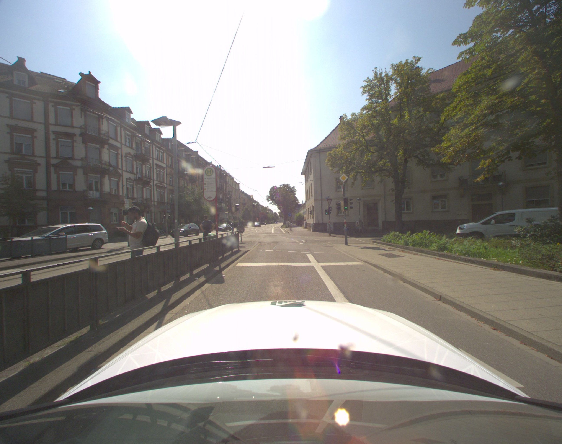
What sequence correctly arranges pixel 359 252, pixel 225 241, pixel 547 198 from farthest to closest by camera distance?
pixel 547 198, pixel 359 252, pixel 225 241

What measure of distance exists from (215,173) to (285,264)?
4.40 metres

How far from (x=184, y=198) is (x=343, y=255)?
123 ft

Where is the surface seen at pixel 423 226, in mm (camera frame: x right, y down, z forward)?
(14257, 549, 21623)

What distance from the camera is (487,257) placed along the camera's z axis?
20.4ft

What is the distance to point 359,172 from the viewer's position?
66.3ft

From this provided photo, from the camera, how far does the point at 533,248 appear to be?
522cm

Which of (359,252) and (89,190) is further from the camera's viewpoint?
(89,190)

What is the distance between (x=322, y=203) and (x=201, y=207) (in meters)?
25.3

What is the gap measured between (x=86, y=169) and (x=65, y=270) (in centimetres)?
2300

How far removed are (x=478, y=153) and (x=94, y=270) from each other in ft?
49.1

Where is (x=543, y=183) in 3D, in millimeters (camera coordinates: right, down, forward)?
(20002, -2812, 16239)

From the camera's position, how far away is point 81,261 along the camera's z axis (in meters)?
9.33

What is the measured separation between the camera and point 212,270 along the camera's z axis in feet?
20.6

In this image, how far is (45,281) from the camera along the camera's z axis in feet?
19.4

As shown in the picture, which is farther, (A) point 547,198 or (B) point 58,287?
(A) point 547,198

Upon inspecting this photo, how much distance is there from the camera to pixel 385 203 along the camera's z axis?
77.3ft

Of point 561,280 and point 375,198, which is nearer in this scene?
point 561,280

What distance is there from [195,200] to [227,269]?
37031 millimetres

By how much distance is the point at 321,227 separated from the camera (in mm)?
26689

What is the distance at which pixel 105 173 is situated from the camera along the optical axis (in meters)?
25.4

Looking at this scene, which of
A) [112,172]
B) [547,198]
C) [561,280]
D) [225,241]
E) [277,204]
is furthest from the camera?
[277,204]

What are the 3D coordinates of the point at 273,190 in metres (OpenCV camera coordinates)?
(-3.57, -9.64, 67.19)
